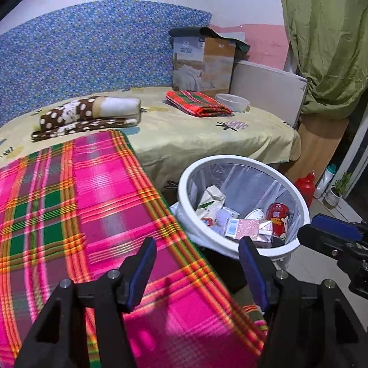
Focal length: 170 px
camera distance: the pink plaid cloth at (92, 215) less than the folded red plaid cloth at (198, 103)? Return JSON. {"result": true}
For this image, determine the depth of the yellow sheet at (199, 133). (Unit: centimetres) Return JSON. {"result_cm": 64.7}
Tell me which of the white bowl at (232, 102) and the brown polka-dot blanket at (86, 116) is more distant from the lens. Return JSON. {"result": "white bowl"}
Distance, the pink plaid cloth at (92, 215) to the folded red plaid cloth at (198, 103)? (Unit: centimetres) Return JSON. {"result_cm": 82.6}
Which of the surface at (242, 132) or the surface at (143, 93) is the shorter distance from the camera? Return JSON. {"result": "surface at (242, 132)"}
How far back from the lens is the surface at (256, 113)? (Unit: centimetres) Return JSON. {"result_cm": 102.0}
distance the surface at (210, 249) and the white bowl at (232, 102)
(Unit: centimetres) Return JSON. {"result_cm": 102.0}
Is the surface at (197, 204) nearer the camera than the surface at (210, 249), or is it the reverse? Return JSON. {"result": "surface at (210, 249)"}
